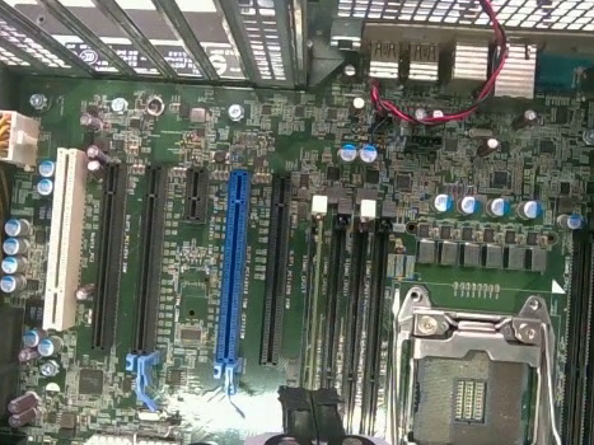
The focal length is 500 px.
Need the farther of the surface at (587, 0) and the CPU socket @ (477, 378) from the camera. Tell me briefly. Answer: The CPU socket @ (477, 378).
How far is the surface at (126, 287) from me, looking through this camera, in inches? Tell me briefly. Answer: Maybe 9.7 inches.
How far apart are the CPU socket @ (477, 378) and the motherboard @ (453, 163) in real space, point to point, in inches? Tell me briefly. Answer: Somewhere around 4.1 inches.
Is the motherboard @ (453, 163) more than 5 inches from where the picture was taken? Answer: Yes.
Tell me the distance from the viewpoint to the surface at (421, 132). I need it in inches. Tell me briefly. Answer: Estimated at 9.5 inches.
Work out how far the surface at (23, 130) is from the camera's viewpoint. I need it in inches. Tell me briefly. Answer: Somewhere near 9.2 inches.
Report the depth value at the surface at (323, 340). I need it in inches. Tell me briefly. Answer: 9.5 inches.
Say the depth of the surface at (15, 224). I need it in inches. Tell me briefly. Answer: 9.4 inches from the camera.
